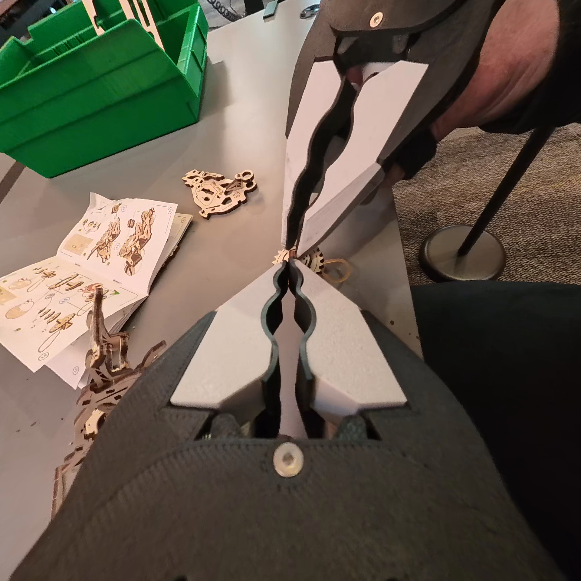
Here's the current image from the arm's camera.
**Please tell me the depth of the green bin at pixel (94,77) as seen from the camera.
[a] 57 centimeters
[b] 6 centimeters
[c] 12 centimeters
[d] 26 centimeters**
d

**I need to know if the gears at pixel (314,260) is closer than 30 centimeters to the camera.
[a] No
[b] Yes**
b

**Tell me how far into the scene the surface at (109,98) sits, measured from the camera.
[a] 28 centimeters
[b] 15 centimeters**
a

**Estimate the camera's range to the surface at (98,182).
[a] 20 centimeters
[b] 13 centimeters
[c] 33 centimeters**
c

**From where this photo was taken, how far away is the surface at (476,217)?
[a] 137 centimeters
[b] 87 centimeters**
b

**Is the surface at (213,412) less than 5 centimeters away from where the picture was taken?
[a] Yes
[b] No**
b

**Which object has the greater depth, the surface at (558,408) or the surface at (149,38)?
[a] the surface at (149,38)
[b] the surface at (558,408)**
a

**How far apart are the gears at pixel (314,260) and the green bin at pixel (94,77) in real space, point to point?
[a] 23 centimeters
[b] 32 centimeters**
b

